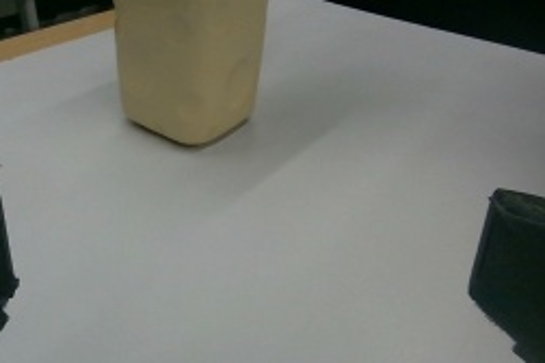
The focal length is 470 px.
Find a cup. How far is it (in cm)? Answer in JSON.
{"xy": [189, 5], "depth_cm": 26.7}
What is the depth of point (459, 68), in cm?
46.6
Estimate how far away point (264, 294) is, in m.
0.236
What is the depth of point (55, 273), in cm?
23.9
